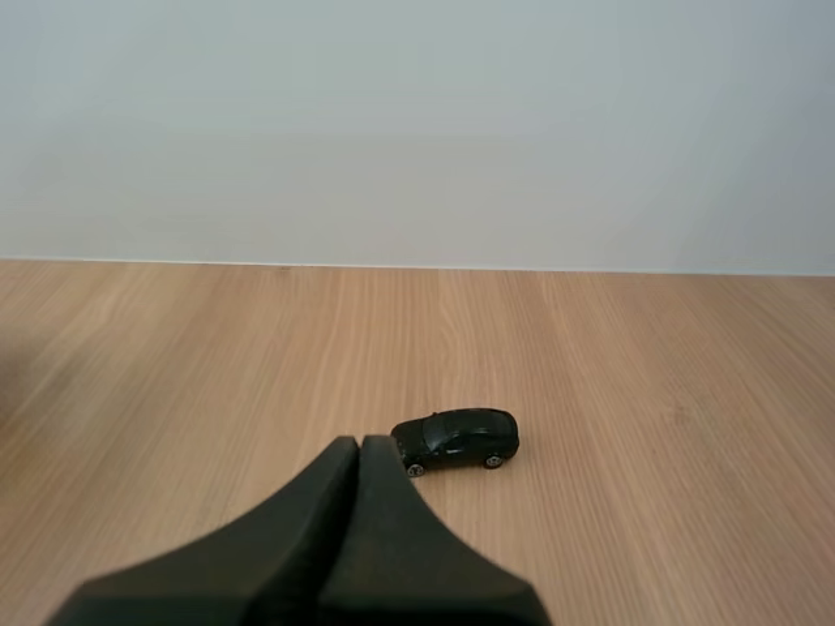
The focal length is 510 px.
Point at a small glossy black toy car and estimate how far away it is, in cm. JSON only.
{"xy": [462, 436], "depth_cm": 25.6}
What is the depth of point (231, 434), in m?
0.281
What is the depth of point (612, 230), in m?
0.408
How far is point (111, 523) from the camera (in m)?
0.236
